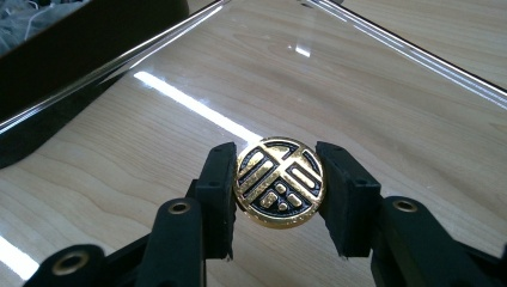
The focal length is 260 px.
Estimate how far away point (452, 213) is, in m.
0.15
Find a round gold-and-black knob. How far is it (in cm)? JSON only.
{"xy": [281, 173], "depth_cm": 8.8}
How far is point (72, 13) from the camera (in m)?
0.18
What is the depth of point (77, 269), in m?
0.05
